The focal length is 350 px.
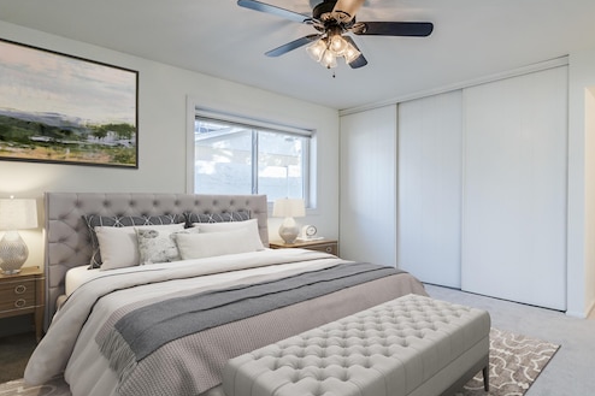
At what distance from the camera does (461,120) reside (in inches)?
165

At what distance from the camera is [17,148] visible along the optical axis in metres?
3.12

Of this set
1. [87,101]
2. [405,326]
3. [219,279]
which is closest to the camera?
[405,326]

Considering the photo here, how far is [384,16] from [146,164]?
2724 mm

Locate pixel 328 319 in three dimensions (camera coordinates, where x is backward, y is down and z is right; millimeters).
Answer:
(-2038, 708, 185)

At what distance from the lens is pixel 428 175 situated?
15.0ft

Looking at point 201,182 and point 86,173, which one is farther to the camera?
point 201,182

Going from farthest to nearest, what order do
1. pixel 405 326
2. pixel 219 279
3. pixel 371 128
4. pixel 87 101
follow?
pixel 371 128 > pixel 87 101 > pixel 219 279 > pixel 405 326

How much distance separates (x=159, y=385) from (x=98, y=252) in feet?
6.35

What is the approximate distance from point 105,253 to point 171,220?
2.42 feet

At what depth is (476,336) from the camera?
1.90m

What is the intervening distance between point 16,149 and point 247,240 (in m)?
2.05

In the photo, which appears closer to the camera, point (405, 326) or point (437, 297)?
point (405, 326)

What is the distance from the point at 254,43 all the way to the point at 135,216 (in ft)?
6.52

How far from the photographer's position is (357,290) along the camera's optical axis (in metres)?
2.30

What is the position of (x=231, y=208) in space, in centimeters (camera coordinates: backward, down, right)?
(-417, 12, -75)

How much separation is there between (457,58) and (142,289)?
344cm

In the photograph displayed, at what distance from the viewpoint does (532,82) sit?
139 inches

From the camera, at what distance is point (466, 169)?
4094mm

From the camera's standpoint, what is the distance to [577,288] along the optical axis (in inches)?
126

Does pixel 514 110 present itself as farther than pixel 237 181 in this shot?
No

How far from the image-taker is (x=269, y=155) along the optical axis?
194 inches

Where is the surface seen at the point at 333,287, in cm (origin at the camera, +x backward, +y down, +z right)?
(-228, 58, 24)
